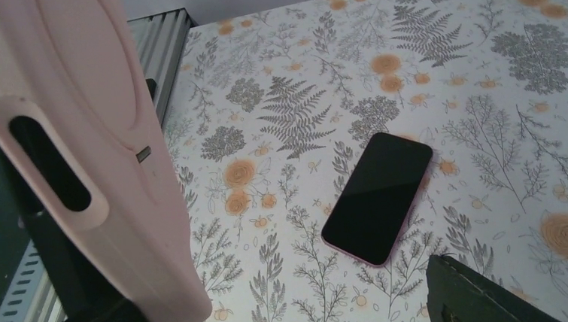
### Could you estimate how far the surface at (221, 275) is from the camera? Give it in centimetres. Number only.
33.6

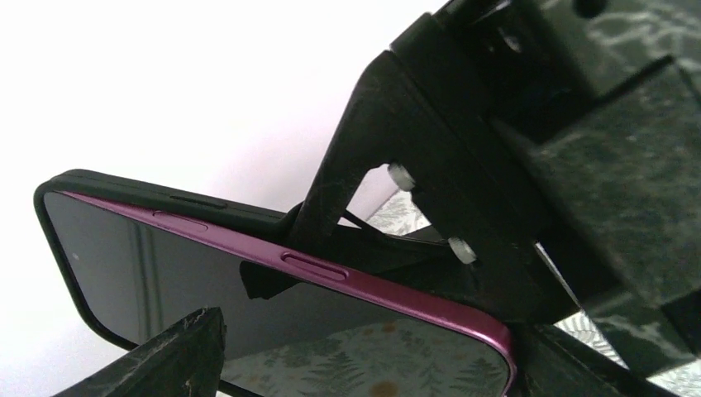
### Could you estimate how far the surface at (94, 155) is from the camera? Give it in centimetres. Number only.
30.2

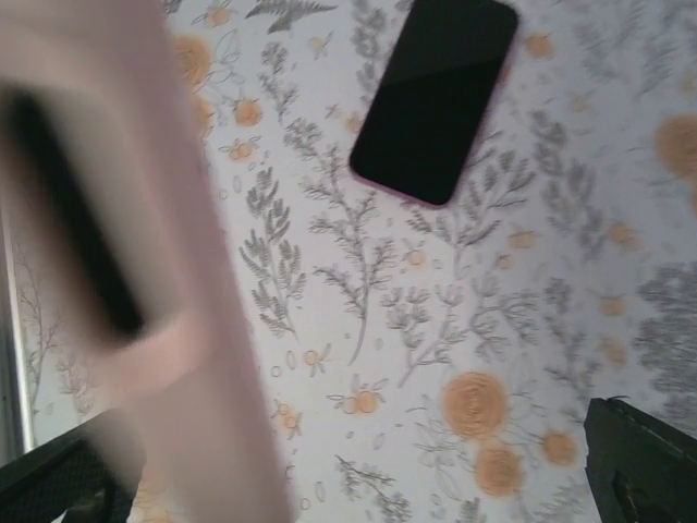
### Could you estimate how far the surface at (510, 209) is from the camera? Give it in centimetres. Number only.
29.6

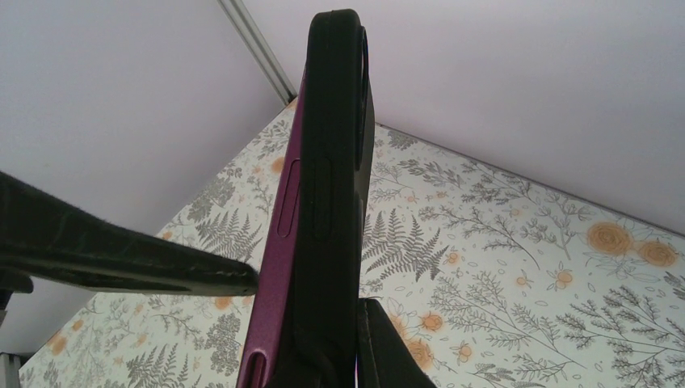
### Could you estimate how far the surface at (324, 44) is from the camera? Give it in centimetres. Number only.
8.4

